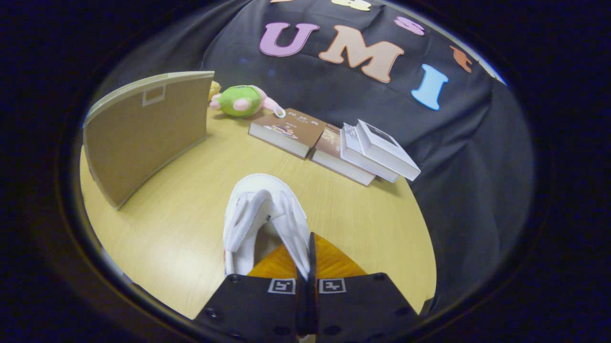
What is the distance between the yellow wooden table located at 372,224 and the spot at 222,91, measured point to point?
about 38.4 in
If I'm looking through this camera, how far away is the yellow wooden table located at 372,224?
about 11.3 in
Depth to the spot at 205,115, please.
about 9.6 in
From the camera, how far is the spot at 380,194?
about 14.8 in
